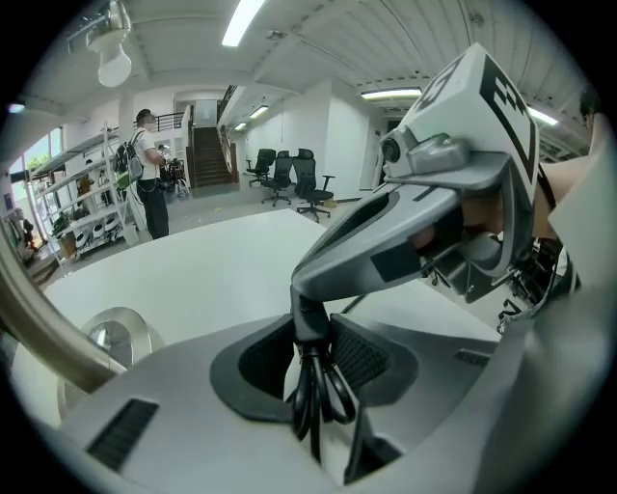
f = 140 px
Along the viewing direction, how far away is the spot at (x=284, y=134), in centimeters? About 339.1 cm.
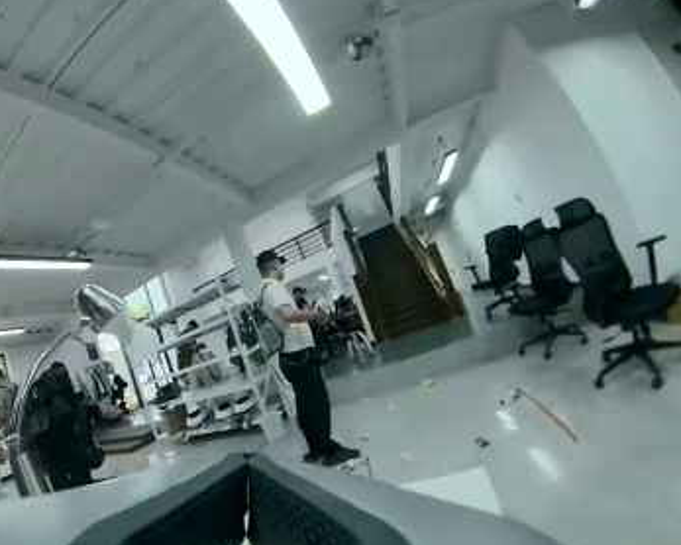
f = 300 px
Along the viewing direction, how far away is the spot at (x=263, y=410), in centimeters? About 293.4 cm.
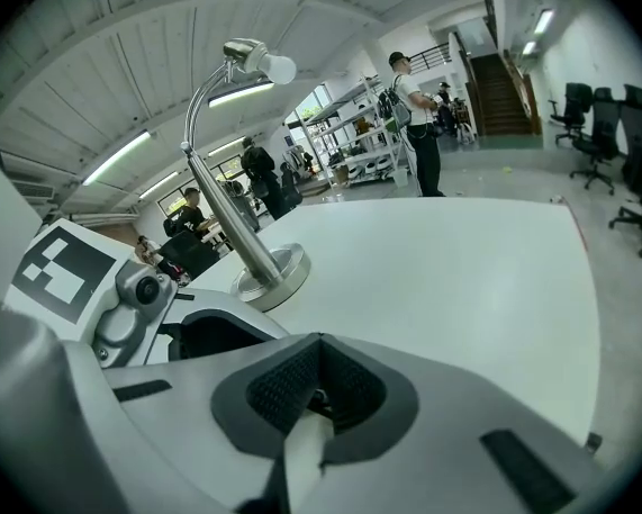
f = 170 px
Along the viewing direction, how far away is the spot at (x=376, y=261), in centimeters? About 22.2 cm.
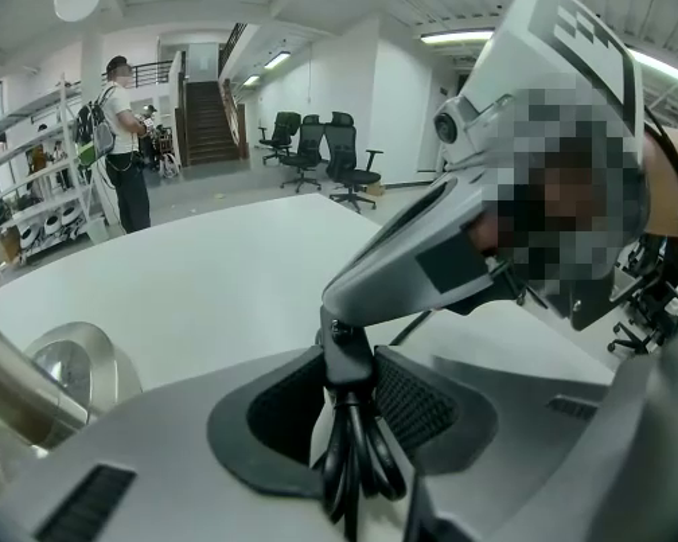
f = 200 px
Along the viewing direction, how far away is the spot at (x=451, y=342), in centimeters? About 15.8 cm.
